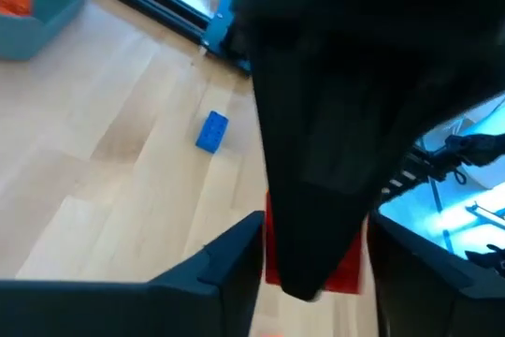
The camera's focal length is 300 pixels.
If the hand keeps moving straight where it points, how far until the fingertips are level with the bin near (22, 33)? 27.7 cm
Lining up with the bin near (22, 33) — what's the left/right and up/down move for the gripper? left by 31.1 cm / up by 8.7 cm
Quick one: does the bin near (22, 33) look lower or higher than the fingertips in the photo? higher
